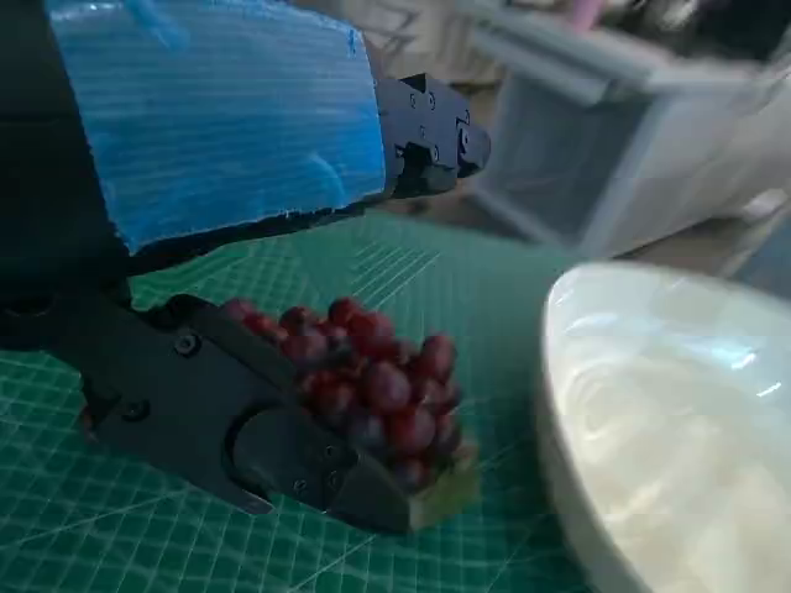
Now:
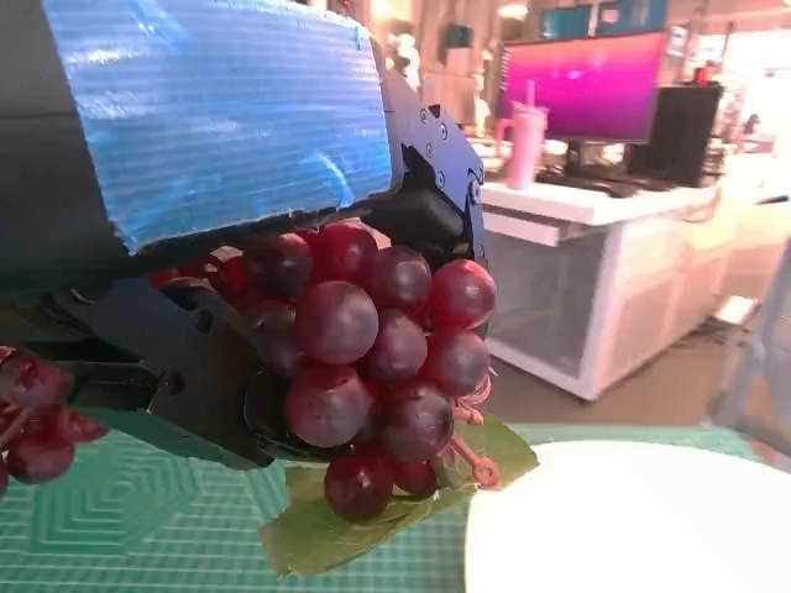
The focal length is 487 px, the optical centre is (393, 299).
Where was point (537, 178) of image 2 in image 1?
[594, 23]
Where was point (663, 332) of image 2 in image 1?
[668, 221]
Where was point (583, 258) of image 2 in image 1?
[617, 128]
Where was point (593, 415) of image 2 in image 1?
hidden
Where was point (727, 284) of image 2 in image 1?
[743, 187]
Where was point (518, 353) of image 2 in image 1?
[521, 215]
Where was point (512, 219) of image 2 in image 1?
[556, 66]
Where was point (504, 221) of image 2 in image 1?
[547, 67]
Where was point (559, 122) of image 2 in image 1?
out of view
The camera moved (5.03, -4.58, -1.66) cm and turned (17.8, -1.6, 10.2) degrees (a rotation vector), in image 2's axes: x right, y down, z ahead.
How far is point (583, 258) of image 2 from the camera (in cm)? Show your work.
Same point in image 1: (617, 128)
Lens distortion: small
With the camera's turn undone = (617, 128) rotated by (-17.8, 1.6, -10.2) degrees = (599, 249)
Parallax in x = 599 - 583 = 16 px
Pixels from centre = 599 - 393 = 206 px
Depth = (focal length * move right - pixels from centre * move ahead) / parallax = (487 * 5.03 - 206 * (-1.66)) / 16 = (2449.61 - (-341.96)) / 16 = 2791.57 / 16 = 174.5 cm
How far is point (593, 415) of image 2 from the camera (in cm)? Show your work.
Same point in image 1: hidden, so can't triangulate
Estimated depth ~ 187.9 cm
